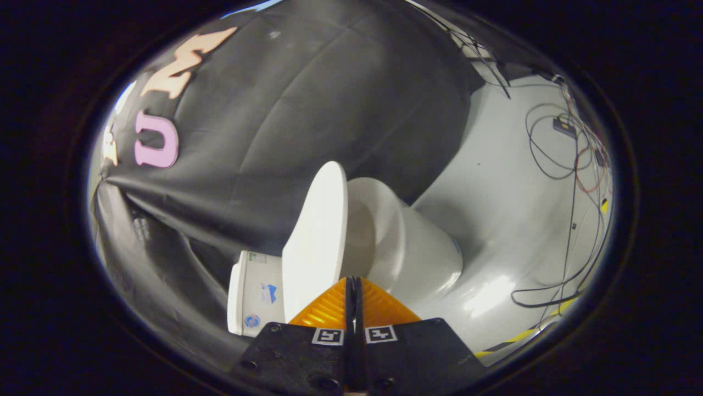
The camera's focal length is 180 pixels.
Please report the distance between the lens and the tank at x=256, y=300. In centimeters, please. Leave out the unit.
33.4

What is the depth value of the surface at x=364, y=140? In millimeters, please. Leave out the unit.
419

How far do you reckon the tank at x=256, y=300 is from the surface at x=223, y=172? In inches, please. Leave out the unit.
17.4

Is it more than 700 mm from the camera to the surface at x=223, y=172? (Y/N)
N.

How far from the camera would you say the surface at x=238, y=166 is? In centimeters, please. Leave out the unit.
43.4

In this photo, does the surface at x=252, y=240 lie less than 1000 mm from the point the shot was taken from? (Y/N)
Y.

